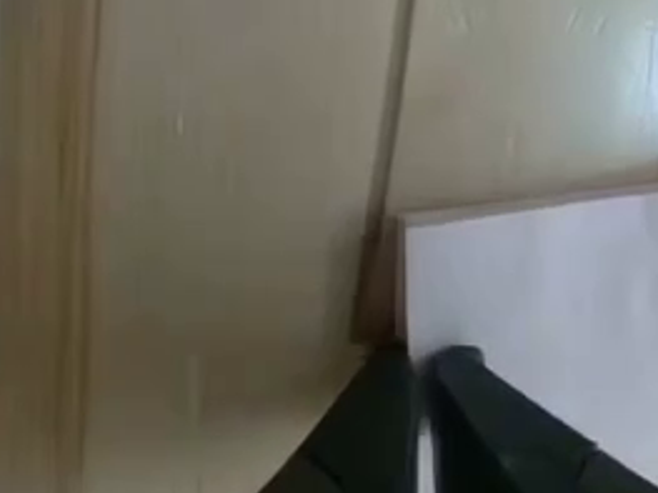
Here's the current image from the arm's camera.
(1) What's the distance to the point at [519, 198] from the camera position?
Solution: 11.1 centimetres.
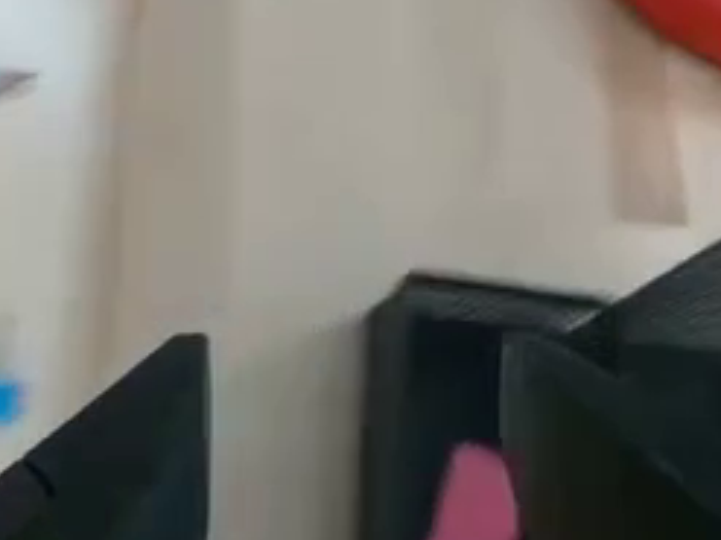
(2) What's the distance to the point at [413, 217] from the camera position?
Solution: 26.3 centimetres.
